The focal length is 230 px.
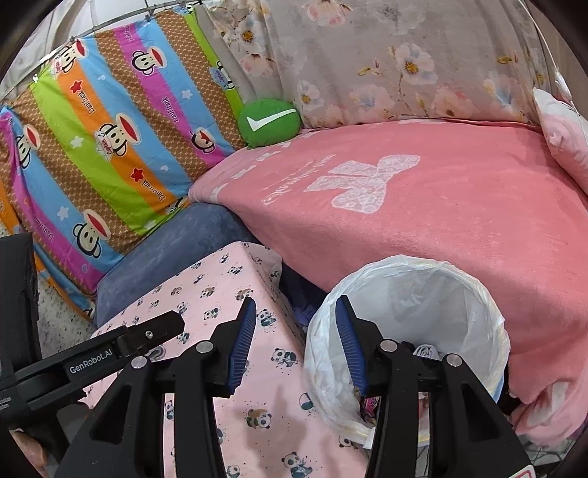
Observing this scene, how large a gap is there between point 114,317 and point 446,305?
3.044 feet

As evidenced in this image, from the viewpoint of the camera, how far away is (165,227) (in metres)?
0.98

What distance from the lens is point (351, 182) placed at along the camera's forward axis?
1.628 ft

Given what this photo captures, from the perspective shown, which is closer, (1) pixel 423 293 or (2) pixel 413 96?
(1) pixel 423 293

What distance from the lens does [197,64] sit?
84.7 cm

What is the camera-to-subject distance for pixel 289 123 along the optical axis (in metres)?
1.13

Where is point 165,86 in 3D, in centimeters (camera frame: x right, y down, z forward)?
(-64.4, -79.2, 77.7)

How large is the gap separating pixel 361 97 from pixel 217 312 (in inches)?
38.69

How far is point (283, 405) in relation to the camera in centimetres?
22.6

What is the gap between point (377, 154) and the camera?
0.58m

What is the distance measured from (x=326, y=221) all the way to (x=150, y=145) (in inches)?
37.45

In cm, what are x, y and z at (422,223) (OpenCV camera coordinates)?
(20.2, -3.8, 32.1)

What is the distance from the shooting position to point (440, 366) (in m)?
0.07

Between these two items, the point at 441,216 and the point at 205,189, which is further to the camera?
the point at 205,189

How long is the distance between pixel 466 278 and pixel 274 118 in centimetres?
120.1

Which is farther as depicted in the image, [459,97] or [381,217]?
[459,97]

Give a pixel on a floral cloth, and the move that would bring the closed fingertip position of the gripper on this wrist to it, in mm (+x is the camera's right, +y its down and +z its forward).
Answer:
(385,62), offset (340, -739, 471)

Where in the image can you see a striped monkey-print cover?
(110, 147)

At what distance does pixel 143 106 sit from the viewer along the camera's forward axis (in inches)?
28.60
